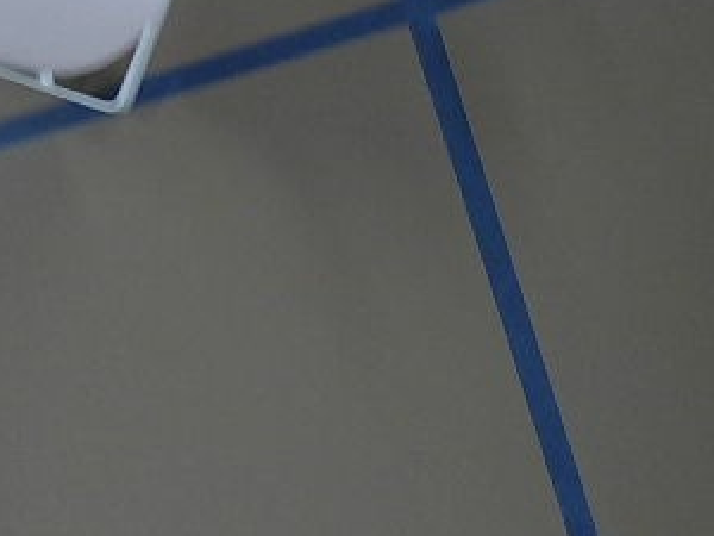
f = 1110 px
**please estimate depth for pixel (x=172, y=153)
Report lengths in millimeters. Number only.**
372

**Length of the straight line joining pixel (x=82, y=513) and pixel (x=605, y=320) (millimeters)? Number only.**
189

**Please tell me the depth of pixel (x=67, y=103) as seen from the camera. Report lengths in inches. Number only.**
15

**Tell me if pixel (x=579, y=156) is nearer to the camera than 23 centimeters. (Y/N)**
N.

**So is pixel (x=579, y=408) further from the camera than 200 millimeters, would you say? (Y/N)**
Y.

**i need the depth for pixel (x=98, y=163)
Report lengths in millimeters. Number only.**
372

